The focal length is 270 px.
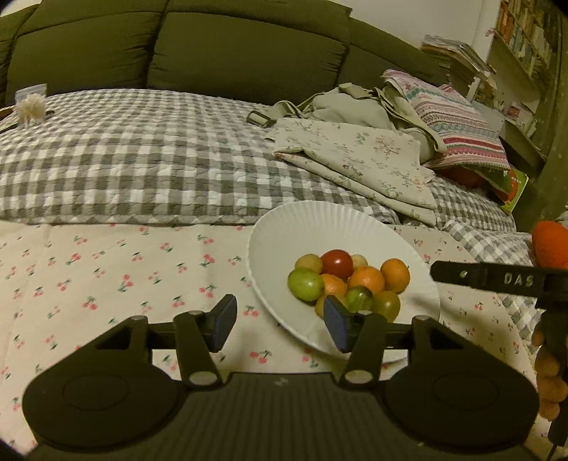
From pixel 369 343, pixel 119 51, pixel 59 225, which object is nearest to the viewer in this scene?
pixel 369 343

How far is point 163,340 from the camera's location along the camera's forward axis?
8.9 centimetres

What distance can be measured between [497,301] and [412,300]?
0.605 feet

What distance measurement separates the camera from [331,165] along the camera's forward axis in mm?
371

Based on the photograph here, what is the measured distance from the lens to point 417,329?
0.265 feet

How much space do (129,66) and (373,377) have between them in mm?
853

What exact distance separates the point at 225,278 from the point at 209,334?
0.16m

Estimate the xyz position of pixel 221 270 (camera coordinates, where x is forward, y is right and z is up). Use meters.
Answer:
(0.260, -0.059, -0.032)

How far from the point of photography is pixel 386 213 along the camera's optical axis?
0.37 meters

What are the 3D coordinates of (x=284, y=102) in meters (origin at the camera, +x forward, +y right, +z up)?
(0.599, 0.010, 0.339)

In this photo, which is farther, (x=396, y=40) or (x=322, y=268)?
(x=396, y=40)

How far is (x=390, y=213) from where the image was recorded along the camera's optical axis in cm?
37.4

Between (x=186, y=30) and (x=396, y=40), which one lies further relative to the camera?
(x=396, y=40)

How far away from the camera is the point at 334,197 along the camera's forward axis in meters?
0.36

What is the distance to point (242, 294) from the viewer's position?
24.7 cm

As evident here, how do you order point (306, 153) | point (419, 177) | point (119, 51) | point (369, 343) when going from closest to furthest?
1. point (369, 343)
2. point (306, 153)
3. point (419, 177)
4. point (119, 51)

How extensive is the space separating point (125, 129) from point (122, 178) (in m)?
0.10

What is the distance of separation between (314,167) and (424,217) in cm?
20.7

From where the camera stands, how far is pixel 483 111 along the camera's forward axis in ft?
3.23

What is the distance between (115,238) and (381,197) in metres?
0.37

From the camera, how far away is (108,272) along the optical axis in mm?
218

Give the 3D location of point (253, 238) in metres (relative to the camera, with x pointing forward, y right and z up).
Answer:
(0.252, -0.026, 0.000)

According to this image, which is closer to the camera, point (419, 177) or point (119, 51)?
point (419, 177)
